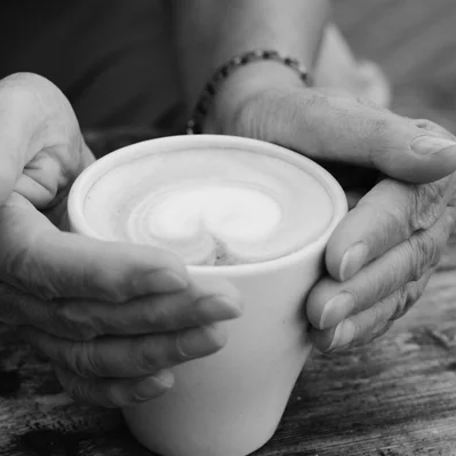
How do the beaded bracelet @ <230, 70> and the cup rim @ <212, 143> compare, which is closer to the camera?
the cup rim
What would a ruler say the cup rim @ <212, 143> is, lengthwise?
8.1 cm
